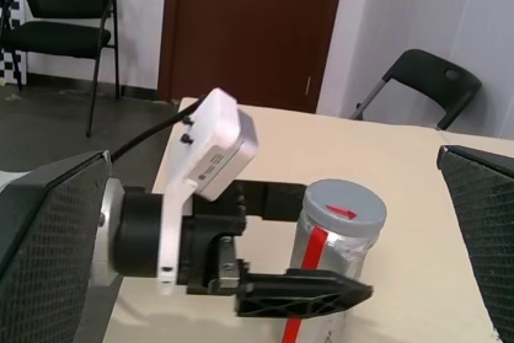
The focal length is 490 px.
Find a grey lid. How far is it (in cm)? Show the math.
Location: (360, 220)
Opposite edges: (306, 195), (384, 221)
Size in the image = sqrt((384 - 306)**2 + (221 - 195)**2) = 82 px
Actual size ~ 5.0 cm
Distance = focal length * actual size / size in the image = 490 * 5.0 / 82 = 29.9 cm
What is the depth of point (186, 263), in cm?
26.2
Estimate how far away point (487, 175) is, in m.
0.085
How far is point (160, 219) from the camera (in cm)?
26.1
